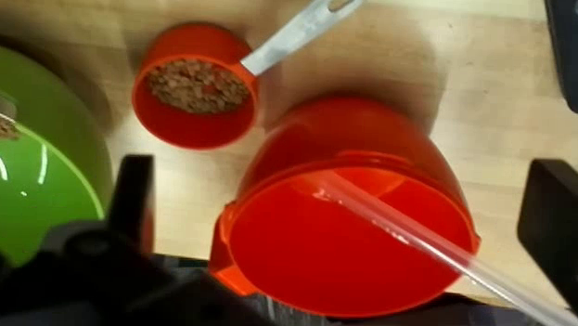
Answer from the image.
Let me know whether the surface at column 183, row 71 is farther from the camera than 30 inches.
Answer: No
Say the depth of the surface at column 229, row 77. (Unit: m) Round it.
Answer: 0.40
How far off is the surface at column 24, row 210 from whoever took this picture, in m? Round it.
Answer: 0.45
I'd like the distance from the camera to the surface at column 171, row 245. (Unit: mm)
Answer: 545
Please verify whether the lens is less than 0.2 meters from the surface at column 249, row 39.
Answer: No
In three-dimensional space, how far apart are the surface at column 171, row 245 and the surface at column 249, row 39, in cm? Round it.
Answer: 22
